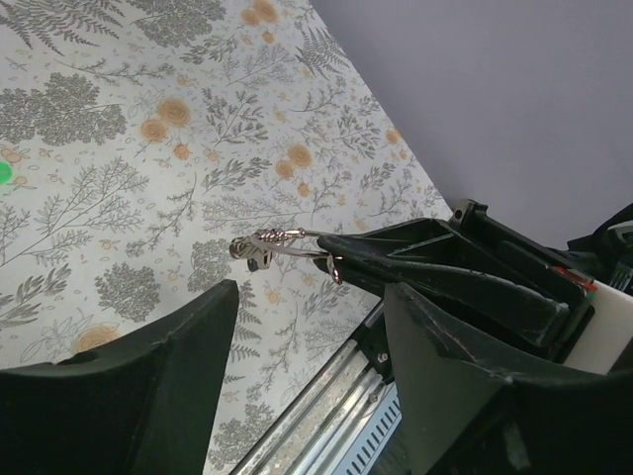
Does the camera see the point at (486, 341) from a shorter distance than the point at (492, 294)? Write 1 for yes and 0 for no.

1

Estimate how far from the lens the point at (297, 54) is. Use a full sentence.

The range from the camera to the point at (297, 54) is 25.1 in.

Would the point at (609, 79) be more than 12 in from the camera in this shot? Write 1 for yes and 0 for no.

1

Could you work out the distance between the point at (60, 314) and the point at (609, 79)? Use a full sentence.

The distance separating the point at (60, 314) and the point at (609, 79) is roughly 29.4 in.

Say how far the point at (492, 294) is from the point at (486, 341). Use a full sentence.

From the point at (492, 294) to the point at (486, 341) it is 4.1 in.

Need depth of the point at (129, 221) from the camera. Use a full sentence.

The point at (129, 221) has a depth from the camera of 16.1 in.

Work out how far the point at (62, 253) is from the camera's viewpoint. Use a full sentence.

The point at (62, 253) is at a depth of 14.4 in.

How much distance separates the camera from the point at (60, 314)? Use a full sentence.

The point at (60, 314) is at a depth of 13.7 in.

